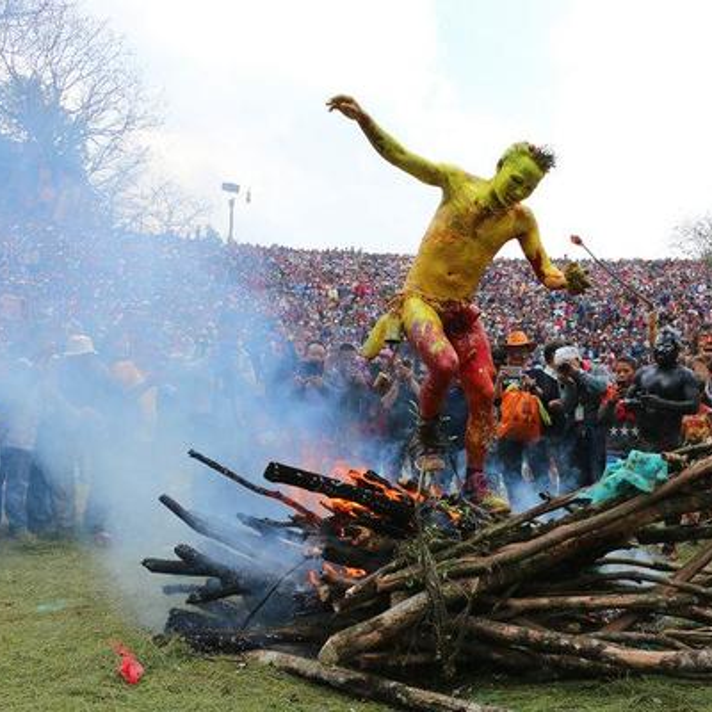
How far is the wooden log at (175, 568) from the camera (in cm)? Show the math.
Opposite edges: (141, 563), (210, 572)
True span ≈ 37.7 cm
Span in pixels = √((210 − 141)² + (572 − 563)²) = 70 px
Focal length ≈ 860 px
Depth = focal length × true span ÷ span in pixels = 860 × 37.7 ÷ 70 = 463.2 cm
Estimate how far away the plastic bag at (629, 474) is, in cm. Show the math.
Opposite edges: (589, 502), (666, 458)
True span ≈ 41.6 cm
Span in pixels = √((666 − 589)² + (502 − 458)²) = 89 px
Depth = focal length × true span ÷ span in pixels = 860 × 41.6 ÷ 89 = 402.0 cm
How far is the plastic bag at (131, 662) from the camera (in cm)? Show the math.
Opposite edges: (114, 646), (140, 681)
True span ≈ 19.1 cm
Span in pixels = √((140 − 114)² + (681 − 646)²) = 44 px
Depth = focal length × true span ÷ span in pixels = 860 × 19.1 ÷ 44 = 373.3 cm
